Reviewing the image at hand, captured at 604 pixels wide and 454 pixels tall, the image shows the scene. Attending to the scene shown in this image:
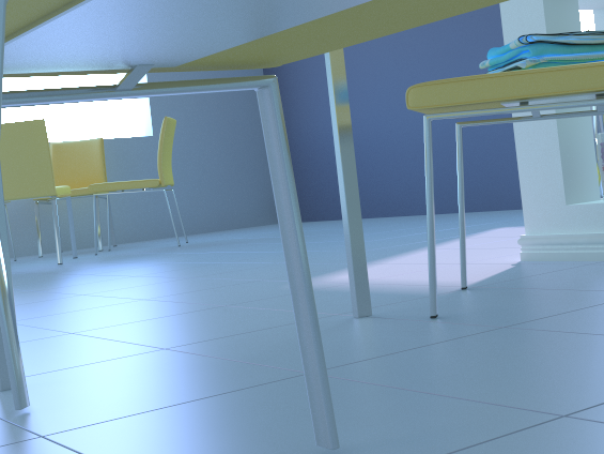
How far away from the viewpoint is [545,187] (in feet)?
7.53

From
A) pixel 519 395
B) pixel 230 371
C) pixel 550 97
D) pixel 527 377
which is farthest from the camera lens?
pixel 550 97

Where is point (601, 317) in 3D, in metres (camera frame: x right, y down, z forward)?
(0.43, 0.13, 1.41)

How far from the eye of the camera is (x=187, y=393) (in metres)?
1.15

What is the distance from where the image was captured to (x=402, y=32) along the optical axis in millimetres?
5793

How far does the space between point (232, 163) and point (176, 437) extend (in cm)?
596

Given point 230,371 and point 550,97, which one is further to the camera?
point 550,97

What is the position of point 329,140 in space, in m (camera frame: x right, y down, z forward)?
(0.19, -0.59, 6.48)

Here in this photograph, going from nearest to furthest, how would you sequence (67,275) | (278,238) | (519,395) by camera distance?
(519,395)
(67,275)
(278,238)

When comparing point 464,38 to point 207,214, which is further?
point 207,214

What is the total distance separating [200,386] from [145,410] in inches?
4.9

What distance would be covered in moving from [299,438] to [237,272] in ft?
6.64

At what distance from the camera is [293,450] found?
86cm

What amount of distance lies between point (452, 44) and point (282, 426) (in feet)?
15.7

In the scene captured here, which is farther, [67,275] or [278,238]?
[278,238]

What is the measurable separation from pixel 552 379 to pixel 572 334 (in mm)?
273

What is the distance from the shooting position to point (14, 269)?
14.7 feet

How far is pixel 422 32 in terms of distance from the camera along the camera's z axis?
565cm

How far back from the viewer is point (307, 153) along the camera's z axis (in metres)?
6.70

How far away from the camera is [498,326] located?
4.68 feet

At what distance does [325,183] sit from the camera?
259 inches

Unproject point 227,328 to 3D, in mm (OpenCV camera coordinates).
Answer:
(-133, 179, 1688)

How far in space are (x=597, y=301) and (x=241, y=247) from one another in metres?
2.81
